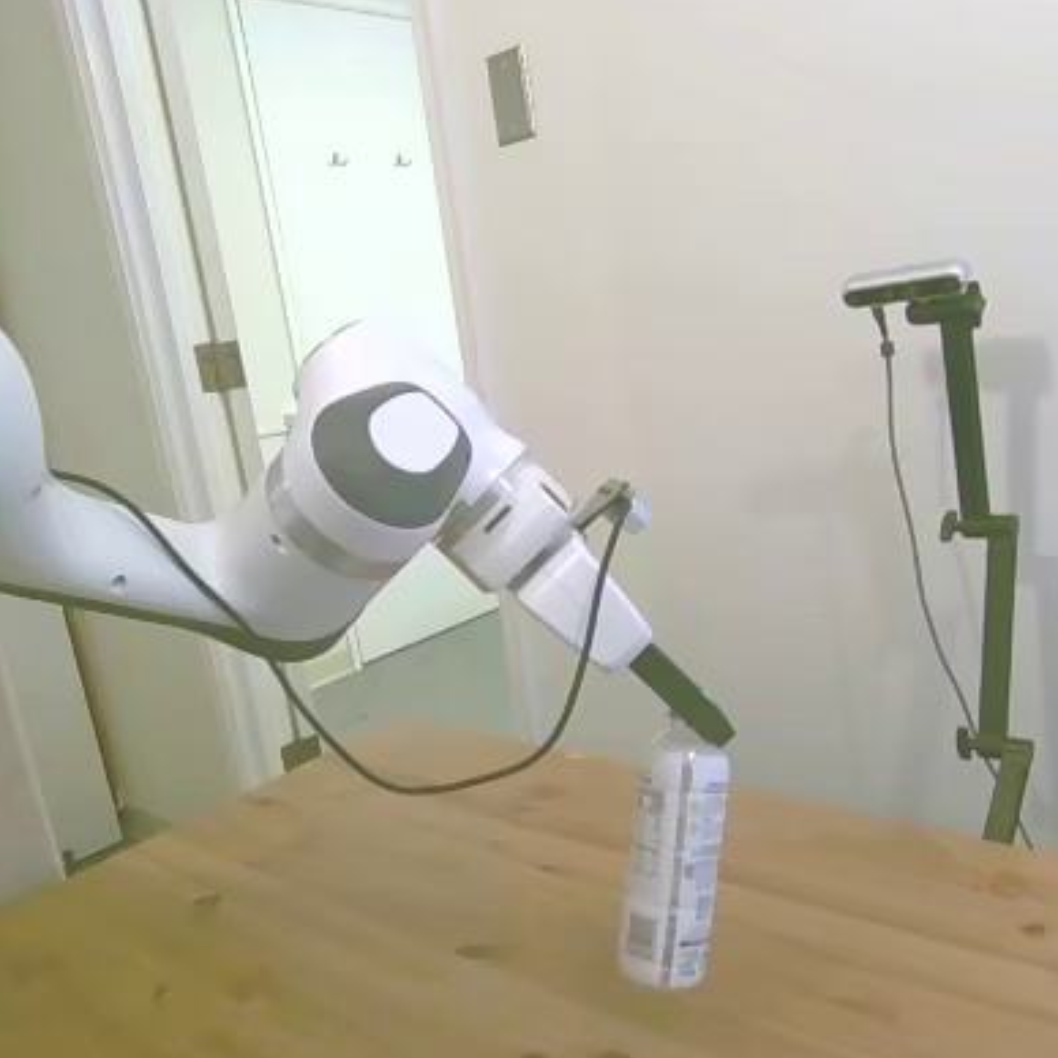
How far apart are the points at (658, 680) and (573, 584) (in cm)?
11.4
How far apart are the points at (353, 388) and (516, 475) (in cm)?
11.2
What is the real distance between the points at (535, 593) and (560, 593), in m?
0.014
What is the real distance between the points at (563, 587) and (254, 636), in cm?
18.5
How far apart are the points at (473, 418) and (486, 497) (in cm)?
5.2
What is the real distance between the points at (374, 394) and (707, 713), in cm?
29.3
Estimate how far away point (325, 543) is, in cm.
58.2
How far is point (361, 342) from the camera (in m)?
0.646
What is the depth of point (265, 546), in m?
0.600
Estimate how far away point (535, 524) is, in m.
0.614
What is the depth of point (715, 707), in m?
0.702
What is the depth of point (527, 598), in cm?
61.4
